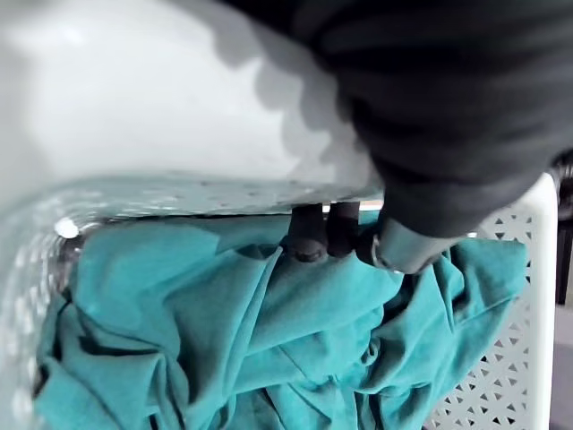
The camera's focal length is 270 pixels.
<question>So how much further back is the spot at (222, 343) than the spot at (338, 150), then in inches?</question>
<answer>About 2.0 inches.</answer>
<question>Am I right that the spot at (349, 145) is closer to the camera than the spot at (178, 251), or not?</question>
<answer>Yep.</answer>
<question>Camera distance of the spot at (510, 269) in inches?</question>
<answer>About 6.7 inches.</answer>
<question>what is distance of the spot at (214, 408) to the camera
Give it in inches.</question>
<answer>About 4.8 inches.</answer>
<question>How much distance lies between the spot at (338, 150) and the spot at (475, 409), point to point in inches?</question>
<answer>About 10.4 inches.</answer>
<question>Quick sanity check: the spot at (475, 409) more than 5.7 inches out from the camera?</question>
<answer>Yep.</answer>
